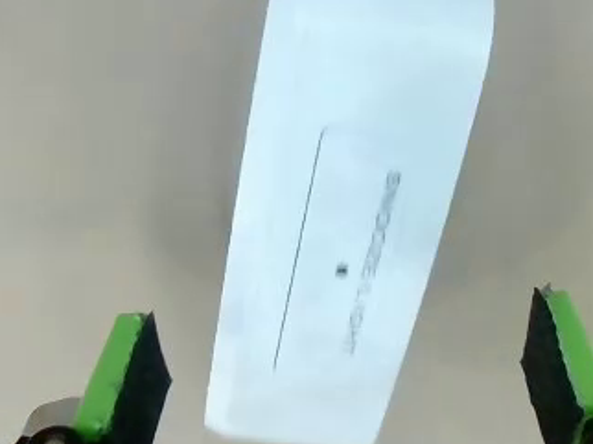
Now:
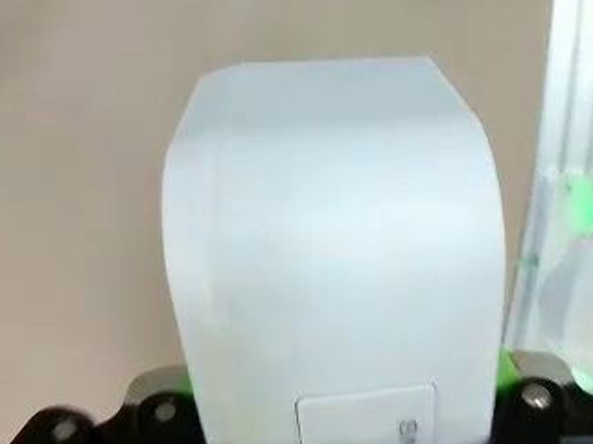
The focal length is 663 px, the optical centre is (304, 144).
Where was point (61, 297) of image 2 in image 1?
[122, 174]
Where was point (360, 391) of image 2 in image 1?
moved
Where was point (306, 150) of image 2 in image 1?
moved
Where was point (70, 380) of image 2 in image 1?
[177, 314]
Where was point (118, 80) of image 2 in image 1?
out of view
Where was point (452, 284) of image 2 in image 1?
moved
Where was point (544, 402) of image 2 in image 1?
on the gripper
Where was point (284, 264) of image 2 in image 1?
moved
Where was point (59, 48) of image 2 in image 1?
out of view
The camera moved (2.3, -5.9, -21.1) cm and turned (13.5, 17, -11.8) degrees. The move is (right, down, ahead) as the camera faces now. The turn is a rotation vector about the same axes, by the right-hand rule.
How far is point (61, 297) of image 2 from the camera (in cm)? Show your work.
In image 1: (122, 174)
Lens distortion: too large to triangulate
Depth ≈ 40.6 cm
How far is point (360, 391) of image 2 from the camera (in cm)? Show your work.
In image 1: it moved, so can't triangulate
Depth ≈ 9.3 cm
